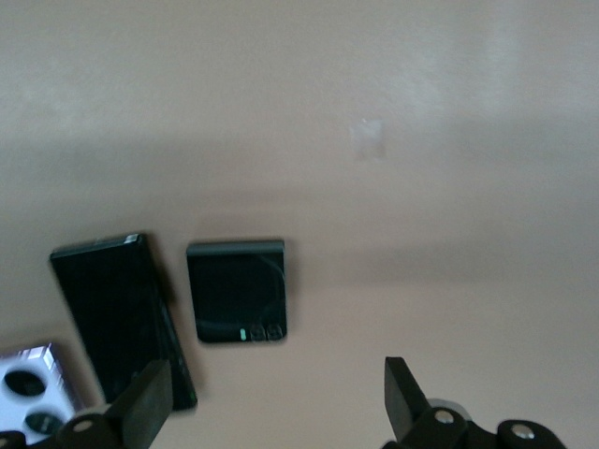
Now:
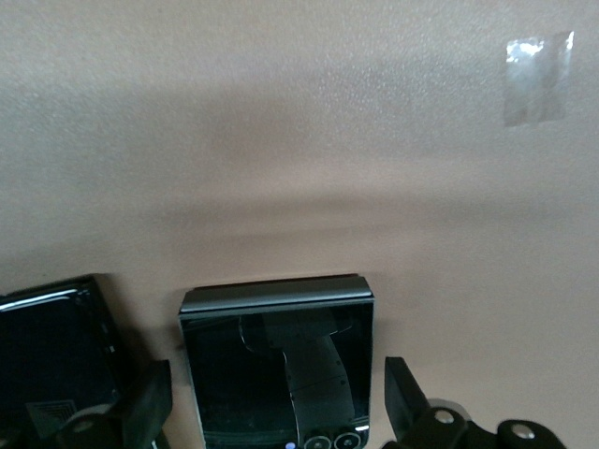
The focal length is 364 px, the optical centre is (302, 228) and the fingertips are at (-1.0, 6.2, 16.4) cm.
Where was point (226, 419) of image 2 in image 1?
[208, 313]
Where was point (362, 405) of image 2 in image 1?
[282, 311]
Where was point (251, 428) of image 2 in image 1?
[222, 320]
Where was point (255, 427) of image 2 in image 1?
[224, 319]
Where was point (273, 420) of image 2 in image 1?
[234, 315]
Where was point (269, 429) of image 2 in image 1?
[231, 321]
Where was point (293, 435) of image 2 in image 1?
[244, 325]
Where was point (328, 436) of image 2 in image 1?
[263, 326]
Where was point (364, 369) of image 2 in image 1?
[281, 288]
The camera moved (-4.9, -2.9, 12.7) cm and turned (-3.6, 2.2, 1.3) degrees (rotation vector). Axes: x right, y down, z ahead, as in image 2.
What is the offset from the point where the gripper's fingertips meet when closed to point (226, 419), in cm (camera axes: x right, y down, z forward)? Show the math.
Match in image 1: (208, 313)
Lens distortion: small
With the camera's turn undone = (208, 313) rotated by (3.6, -2.2, -1.3) degrees = (196, 292)
Parallax in y = 292 - 419 = -127 px
Pixels from centre = 292 - 228 = 64 px
Depth = (focal length * move down - pixels from centre * move ahead) / parallax = (364 * (-2.9) - 64 * 12.7) / (-127) = (-1055.6 - 812.8) / (-127) = -1868.4 / (-127) = 14.7 cm
Right of the camera = (x - centre x) * depth / focal length = (226 - 302) * 14.7 / 364 = -3.1 cm
Down from the camera = (y - centre y) * depth / focal length = (419 - 228) * 14.7 / 364 = 7.7 cm
From the fingertips = (right, down, depth) - fingertips = (-3.1, 7.7, 14.7) - (-1.0, 6.2, 16.4) = (-2.1, 1.5, -1.7) cm
Between the fingers? maybe
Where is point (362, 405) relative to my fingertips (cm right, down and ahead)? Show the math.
Match in image 1: (282, 311)
Lens distortion: small
With the camera's turn undone = (282, 311) rotated by (3.6, -2.2, -1.3) degrees = (270, 288)
Parallax in y = 288 - 405 = -117 px
Pixels from centre = 288 - 228 = 60 px
Depth = (focal length * move down - pixels from centre * move ahead) / parallax = (364 * (-2.9) - 60 * 12.7) / (-117) = (-1055.6 - 762) / (-117) = -1817.6 / (-117) = 15.5 cm
Right of the camera = (x - centre x) * depth / focal length = (362 - 302) * 15.5 / 364 = 2.6 cm
Down from the camera = (y - centre y) * depth / focal length = (405 - 228) * 15.5 / 364 = 7.5 cm
From the fingertips = (right, down, depth) - fingertips = (2.6, 7.5, 15.5) - (-1.0, 6.2, 16.4) = (3.6, 1.3, -0.9) cm
Between the fingers? maybe
